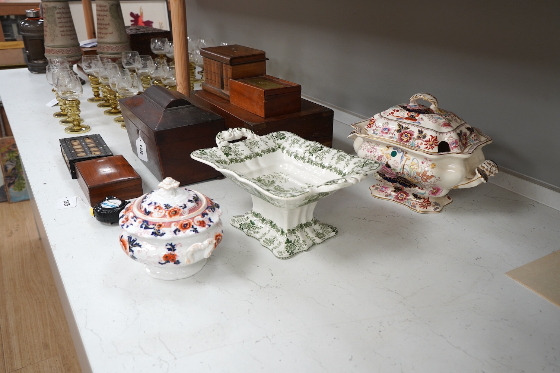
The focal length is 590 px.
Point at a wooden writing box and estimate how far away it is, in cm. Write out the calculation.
Location: (290, 122)
Edge pixels: (191, 102), (332, 129)
Size in the image = √((332 − 191)² + (129 − 102)²) = 144 px
Real size ≈ 33.5 cm
Distance from the camera = focal length × real size / size in the image = 590 × 33.5 / 144 = 137.3 cm
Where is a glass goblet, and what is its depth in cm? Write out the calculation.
Location: (72, 101)
Edge pixels: (65, 74), (78, 133)
Size in the image = √((78 − 65)² + (133 − 74)²) = 60 px
Real size ≈ 15.6 cm
Distance from the camera = focal length × real size / size in the image = 590 × 15.6 / 60 = 153.4 cm
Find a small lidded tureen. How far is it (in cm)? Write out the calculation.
Location: (422, 153)
Edge pixels: (349, 135), (497, 171)
Size in the image = √((497 − 349)² + (171 − 135)²) = 152 px
Real size ≈ 29.9 cm
Distance from the camera = focal length × real size / size in the image = 590 × 29.9 / 152 = 116.1 cm
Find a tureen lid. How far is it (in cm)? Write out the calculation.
Location: (423, 128)
Edge pixels: (352, 124), (491, 139)
Size in the image = √((491 − 352)² + (139 − 124)²) = 140 px
Real size ≈ 27.3 cm
Distance from the camera = focal length × real size / size in the image = 590 × 27.3 / 140 = 115.0 cm
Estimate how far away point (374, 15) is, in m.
1.50
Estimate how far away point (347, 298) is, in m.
0.98
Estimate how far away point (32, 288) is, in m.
1.60
